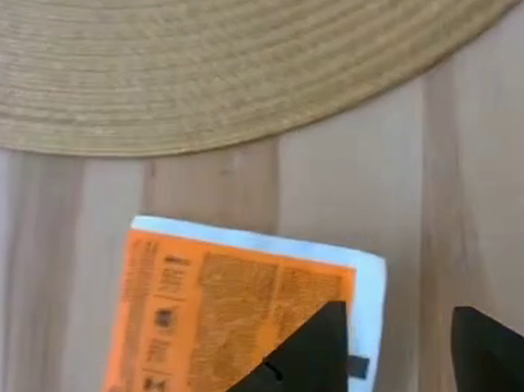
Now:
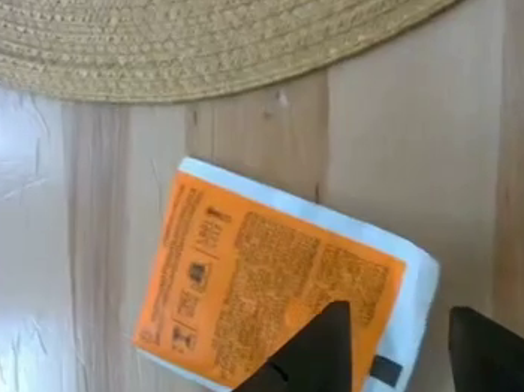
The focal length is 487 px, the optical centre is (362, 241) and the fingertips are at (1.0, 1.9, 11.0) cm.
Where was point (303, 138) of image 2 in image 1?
[256, 192]
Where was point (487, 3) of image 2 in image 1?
[410, 91]
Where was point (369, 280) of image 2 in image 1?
[326, 291]
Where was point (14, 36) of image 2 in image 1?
out of view
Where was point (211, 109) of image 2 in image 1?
[169, 165]
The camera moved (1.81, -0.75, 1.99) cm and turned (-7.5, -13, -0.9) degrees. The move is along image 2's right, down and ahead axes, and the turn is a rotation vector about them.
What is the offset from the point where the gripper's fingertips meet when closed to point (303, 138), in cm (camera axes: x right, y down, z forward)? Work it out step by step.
In image 1: (256, 192)
Lens distortion: small
With the camera's turn undone = (256, 192) rotated by (7.5, 13, 0.9) degrees = (368, 127)
Disparity in x = 368 - 303 = 65 px
Pixels from centre = 368 - 362 = 6 px
Depth = (focal length × move right - pixels from centre × move ahead) / disparity = (487 × 1.81 - 6 × 1.99) / 65 = (881.47 - 11.94) / 65 = 869.53 / 65 = 13.4 cm
Right of the camera = (x - centre x) × depth / focal length = (303 - 362) × 13.4 / 487 = -1.6 cm
Down from the camera = (y - centre y) × depth / focal length = (138 - 241) × 13.4 / 487 = -2.8 cm
From the fingertips = (right, down, depth) - fingertips = (-1.6, -2.8, 13.4) - (1.0, 1.9, 11.0) = (-2.6, -4.7, 2.4) cm
Between the fingers? no
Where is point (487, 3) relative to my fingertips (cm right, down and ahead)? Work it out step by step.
In image 1: (410, 91)
Lens distortion: small
With the camera's turn undone = (410, 91) rotated by (7.5, 13, 0.9) degrees = (535, 9)
Disparity in x = 535 - 487 = 48 px
Pixels from centre = 535 - 362 = 173 px
Depth = (focal length × move right - pixels from centre × move ahead) / disparity = (487 × 1.81 - 173 × 1.99) / 48 = (881.47 - 344.27) / 48 = 537.2 / 48 = 11.2 cm
Right of the camera = (x - centre x) × depth / focal length = (487 - 362) × 11.2 / 487 = 2.9 cm
Down from the camera = (y - centre y) × depth / focal length = (3 - 241) × 11.2 / 487 = -5.5 cm
From the fingertips = (right, down, depth) - fingertips = (2.9, -5.5, 11.2) - (1.0, 1.9, 11.0) = (1.9, -7.4, 0.2) cm
Between the fingers? no
